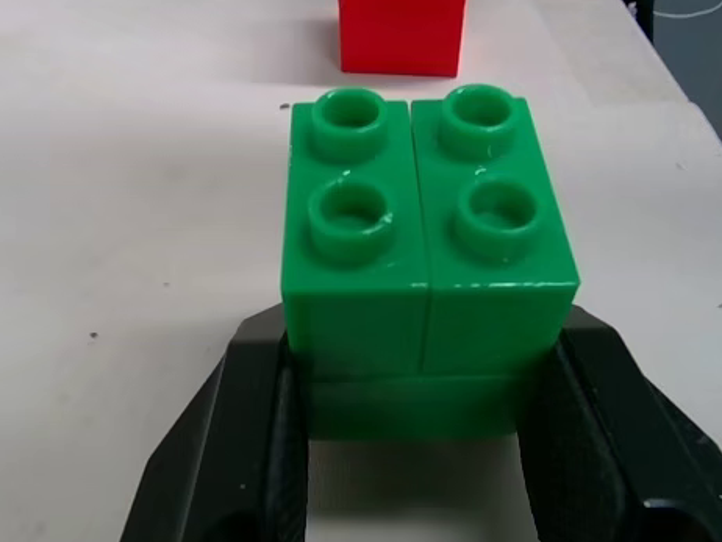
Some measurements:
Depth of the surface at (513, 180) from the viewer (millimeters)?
Around 76 millimeters.
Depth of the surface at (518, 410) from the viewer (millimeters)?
Around 88 millimeters.
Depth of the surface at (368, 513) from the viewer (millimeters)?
Around 85 millimeters.
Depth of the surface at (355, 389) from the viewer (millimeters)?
Around 84 millimeters.
